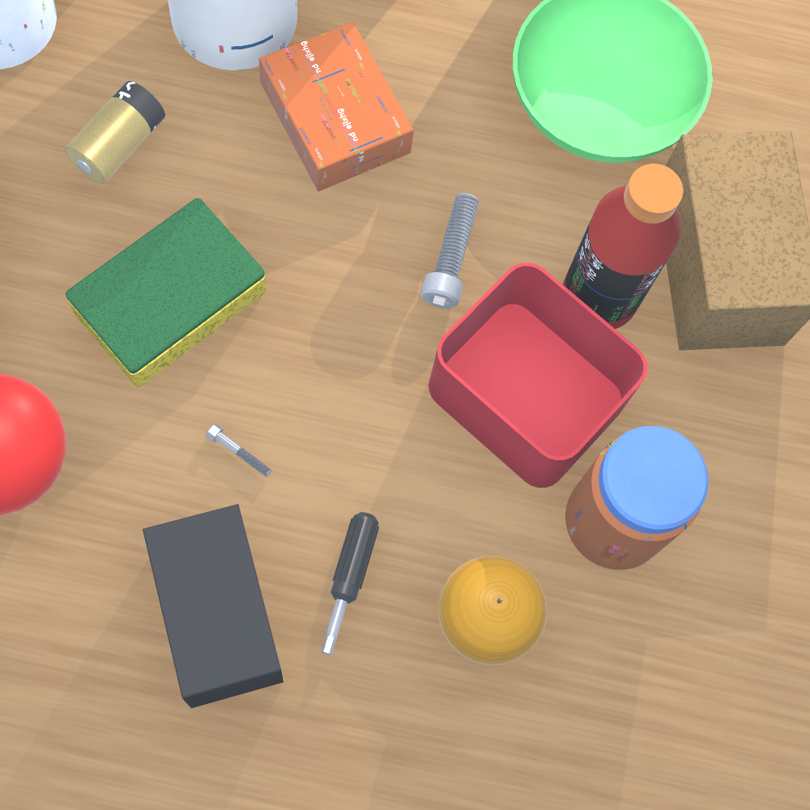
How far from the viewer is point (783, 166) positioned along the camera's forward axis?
0.828 meters

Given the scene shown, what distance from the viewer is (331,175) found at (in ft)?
2.842

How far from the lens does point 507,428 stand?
2.553 feet

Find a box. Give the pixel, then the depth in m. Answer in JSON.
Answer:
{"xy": [739, 241], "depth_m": 0.810}

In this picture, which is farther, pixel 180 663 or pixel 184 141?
pixel 184 141

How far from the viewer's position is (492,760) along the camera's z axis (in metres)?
0.773

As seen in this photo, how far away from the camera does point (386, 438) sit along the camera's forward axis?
0.830m

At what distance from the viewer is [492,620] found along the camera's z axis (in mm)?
742

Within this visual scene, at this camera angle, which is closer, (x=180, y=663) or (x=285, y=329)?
(x=180, y=663)

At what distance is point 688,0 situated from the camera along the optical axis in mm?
946

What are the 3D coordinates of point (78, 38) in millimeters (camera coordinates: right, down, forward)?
(-222, -249, 904)

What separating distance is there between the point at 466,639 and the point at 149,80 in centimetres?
43.3

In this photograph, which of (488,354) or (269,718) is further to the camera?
(488,354)

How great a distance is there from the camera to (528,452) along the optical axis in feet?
2.565

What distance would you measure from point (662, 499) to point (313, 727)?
0.241m

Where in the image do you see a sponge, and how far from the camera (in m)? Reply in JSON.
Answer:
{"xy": [167, 292], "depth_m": 0.817}

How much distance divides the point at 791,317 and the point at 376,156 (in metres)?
0.284

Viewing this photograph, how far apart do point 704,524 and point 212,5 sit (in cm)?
44.4

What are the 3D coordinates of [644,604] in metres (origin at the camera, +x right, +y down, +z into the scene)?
(0.145, 0.121, 0.808)
